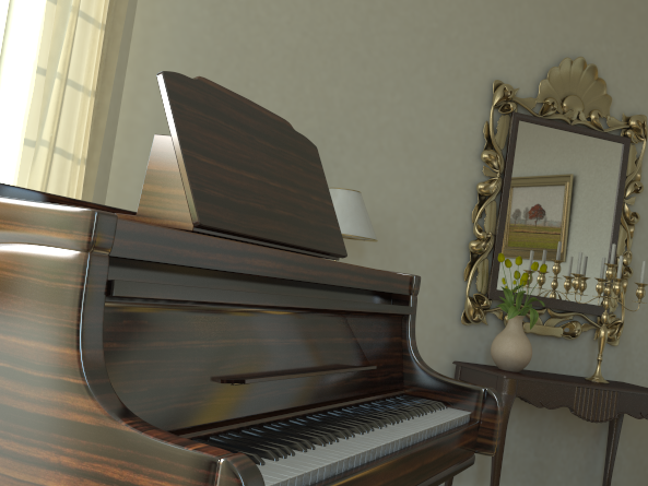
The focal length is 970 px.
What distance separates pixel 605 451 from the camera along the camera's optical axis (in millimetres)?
5850

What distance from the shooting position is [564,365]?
571 centimetres

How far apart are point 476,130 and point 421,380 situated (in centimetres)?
319

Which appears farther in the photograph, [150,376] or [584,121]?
[584,121]

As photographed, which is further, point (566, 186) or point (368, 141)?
point (566, 186)

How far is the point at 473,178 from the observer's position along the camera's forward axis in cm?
543

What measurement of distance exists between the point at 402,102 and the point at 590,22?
4.37ft

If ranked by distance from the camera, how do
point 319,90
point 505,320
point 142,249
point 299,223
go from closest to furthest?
point 142,249
point 299,223
point 319,90
point 505,320

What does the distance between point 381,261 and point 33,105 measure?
218cm

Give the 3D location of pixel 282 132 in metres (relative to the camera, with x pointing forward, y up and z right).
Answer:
(2.01, 0.23, -0.09)

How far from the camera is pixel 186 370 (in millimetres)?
1391

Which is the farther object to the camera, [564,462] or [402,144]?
[564,462]

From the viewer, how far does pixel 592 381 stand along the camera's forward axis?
213 inches

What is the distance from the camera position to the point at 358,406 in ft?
6.75

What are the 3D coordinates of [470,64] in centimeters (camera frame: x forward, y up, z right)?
(540, 98, 80)

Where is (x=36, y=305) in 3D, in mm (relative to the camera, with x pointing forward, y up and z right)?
(1132, -75, -342)

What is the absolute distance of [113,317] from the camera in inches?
47.8

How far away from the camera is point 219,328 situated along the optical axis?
1.50m

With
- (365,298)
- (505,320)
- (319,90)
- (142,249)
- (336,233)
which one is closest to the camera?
(142,249)

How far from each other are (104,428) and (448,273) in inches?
173

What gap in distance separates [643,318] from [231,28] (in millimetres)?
3007

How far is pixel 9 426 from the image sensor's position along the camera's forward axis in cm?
113

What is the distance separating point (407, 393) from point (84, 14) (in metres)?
2.33
